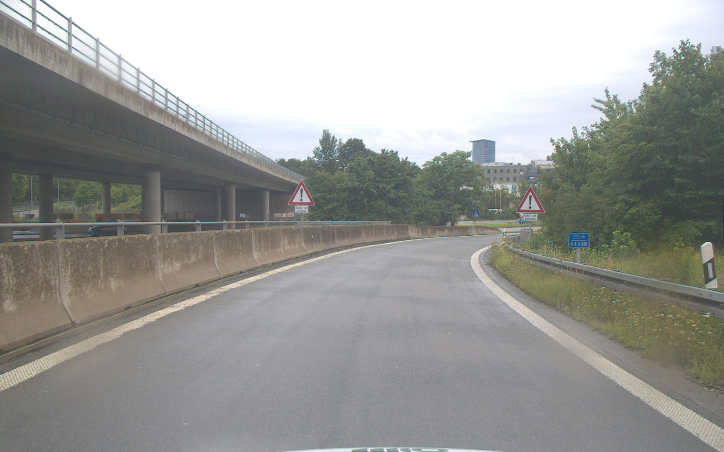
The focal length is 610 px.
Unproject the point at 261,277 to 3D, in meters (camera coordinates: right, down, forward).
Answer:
(-2.49, 1.23, 14.22)

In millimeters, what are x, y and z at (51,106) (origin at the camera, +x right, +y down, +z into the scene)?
(-12078, -4234, 23209)

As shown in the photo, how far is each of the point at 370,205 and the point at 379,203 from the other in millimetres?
1706

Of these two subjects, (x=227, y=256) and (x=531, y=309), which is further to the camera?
(x=227, y=256)

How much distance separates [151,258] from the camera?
32.8ft

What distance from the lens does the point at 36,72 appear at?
17.4m

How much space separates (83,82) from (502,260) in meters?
14.0

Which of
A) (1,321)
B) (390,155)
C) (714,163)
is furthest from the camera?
(390,155)

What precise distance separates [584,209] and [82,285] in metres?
18.0

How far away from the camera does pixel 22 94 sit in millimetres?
20689

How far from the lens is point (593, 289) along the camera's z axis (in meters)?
11.2

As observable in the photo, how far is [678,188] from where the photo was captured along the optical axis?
21.1m

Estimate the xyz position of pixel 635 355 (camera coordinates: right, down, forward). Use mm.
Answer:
(3201, 1520, 7274)

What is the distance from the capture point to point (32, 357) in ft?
19.8

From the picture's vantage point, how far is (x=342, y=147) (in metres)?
55.0

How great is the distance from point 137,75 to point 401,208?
27.6 meters

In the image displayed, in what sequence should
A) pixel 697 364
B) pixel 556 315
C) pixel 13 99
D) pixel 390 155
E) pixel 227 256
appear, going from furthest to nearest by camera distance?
pixel 390 155
pixel 13 99
pixel 227 256
pixel 556 315
pixel 697 364

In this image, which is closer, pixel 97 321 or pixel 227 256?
pixel 97 321

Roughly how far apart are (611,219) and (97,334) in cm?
1897

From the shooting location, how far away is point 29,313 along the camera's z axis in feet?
21.6

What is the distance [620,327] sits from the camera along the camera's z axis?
870 cm

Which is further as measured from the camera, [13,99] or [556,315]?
[13,99]

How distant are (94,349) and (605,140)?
71.8ft
